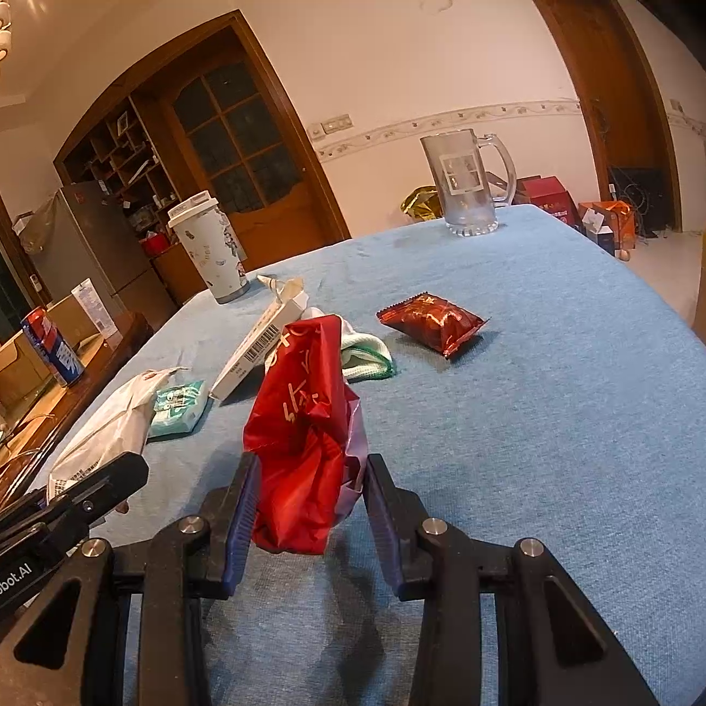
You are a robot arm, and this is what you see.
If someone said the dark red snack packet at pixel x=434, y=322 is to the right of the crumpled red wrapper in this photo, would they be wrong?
No.
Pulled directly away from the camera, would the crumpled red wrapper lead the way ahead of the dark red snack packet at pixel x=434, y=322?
No.
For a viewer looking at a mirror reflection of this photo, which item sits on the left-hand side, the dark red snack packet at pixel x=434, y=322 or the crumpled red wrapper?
The dark red snack packet.
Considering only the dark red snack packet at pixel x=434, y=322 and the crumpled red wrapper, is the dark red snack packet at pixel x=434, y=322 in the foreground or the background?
The background.
